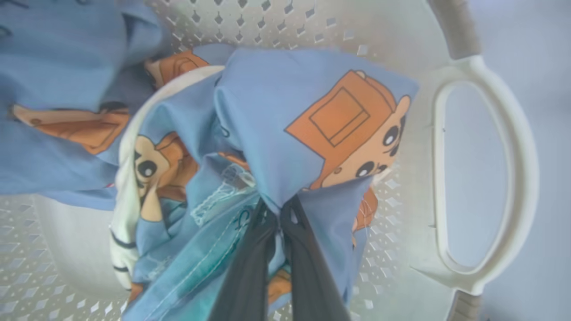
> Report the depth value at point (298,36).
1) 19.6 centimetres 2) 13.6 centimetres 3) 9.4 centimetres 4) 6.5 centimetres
2)
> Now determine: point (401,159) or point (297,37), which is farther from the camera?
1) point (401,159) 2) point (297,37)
1)
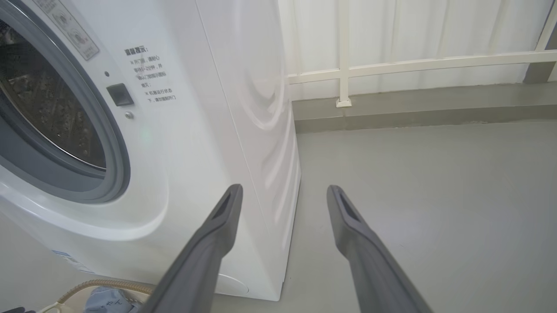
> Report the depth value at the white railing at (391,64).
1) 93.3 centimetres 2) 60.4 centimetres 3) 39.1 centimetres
1)
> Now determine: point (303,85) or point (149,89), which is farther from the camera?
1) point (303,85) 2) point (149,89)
1)
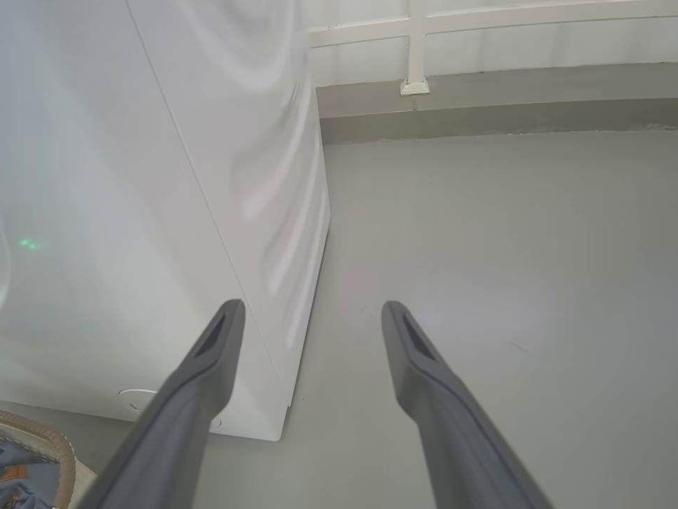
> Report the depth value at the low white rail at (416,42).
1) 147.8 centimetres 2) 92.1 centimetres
2)
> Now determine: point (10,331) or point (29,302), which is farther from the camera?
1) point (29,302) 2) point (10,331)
2)
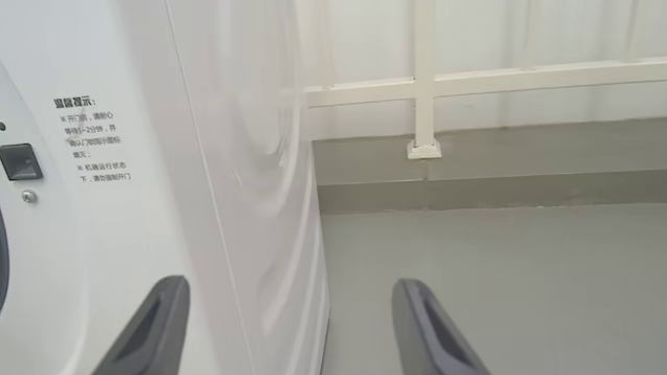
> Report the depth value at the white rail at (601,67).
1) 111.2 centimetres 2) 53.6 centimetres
1)
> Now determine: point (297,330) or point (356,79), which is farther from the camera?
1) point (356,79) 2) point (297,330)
1)
